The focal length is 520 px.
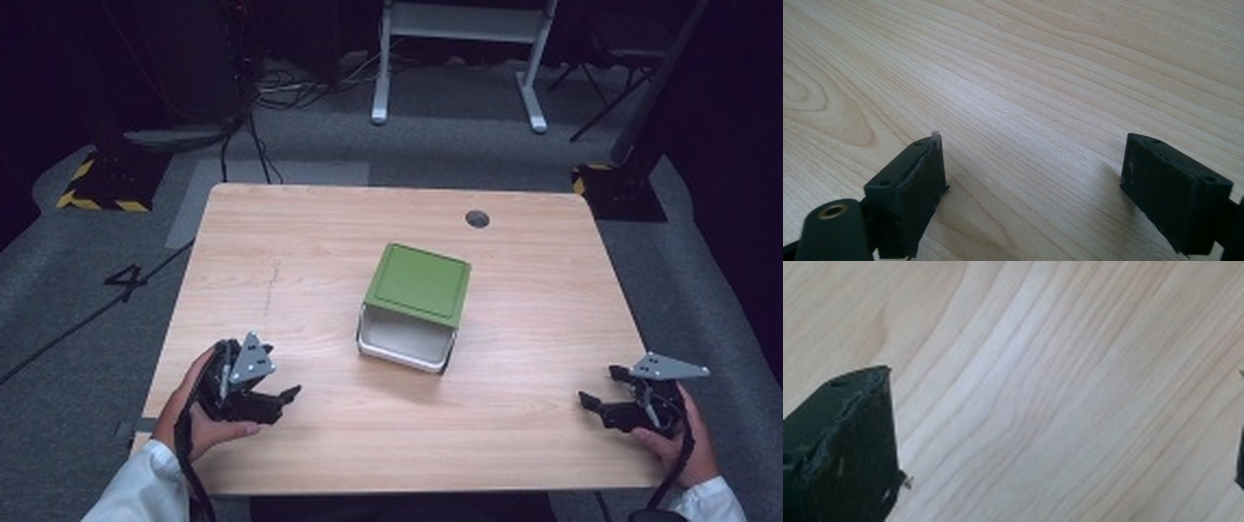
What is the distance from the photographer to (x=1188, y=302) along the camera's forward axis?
0.182 metres

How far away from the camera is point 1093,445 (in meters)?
0.164

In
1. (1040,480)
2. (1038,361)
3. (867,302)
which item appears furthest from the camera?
(867,302)

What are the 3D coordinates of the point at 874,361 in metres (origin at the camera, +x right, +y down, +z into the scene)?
(-0.051, -0.011, 0.194)

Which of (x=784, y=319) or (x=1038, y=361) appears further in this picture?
(x=784, y=319)

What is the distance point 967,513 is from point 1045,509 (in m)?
0.025

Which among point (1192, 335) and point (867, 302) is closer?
point (1192, 335)

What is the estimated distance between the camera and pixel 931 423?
17.8cm

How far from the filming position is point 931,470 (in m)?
0.169

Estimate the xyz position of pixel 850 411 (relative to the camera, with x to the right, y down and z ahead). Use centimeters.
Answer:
(-2.7, 0.3, 8.8)

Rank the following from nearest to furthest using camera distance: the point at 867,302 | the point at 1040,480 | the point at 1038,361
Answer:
1. the point at 1040,480
2. the point at 1038,361
3. the point at 867,302

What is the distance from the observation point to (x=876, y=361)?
19.4 centimetres

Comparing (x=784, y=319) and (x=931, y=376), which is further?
(x=784, y=319)

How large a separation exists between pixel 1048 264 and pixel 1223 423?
0.089m

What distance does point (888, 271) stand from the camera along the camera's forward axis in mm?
214

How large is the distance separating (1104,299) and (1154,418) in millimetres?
50

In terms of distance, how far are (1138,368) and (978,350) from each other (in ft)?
0.187

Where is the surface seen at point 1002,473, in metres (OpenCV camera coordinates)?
(-0.003, 0.026, 0.165)

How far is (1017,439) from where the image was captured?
0.169 m

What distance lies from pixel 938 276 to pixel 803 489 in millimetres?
148

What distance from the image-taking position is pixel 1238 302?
178 millimetres

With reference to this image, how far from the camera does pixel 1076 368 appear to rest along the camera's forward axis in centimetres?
17.7

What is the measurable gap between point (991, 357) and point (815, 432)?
109 mm
